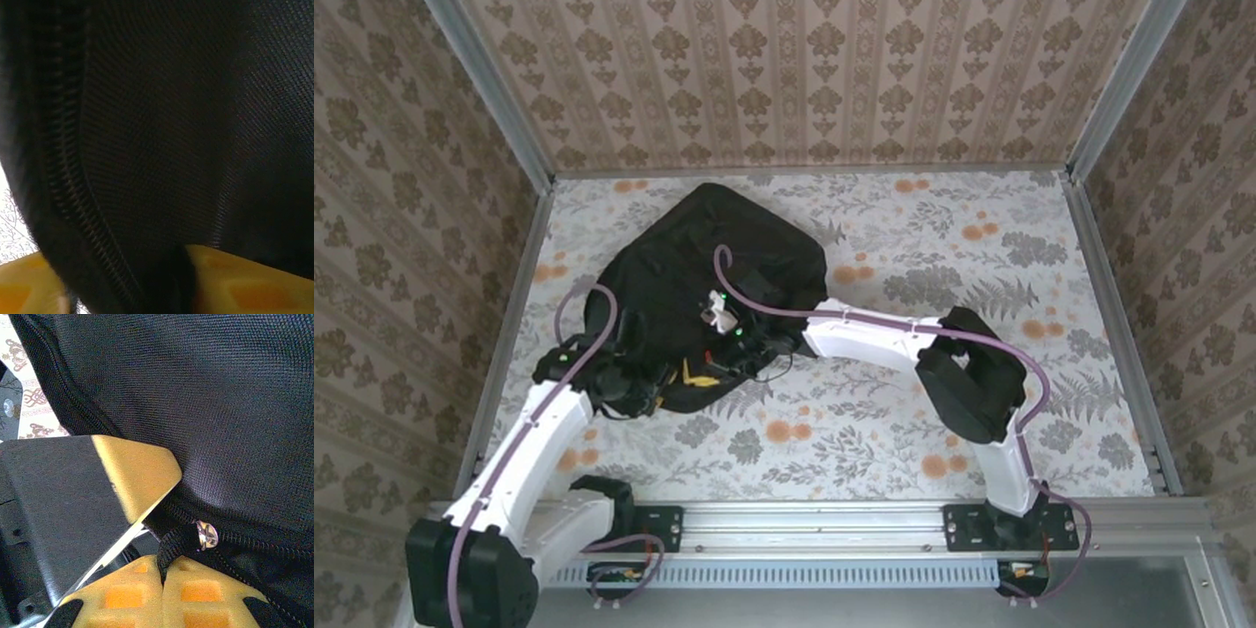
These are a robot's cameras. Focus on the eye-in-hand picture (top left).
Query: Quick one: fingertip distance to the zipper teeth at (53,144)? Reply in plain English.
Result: 4.6 centimeters, roughly.
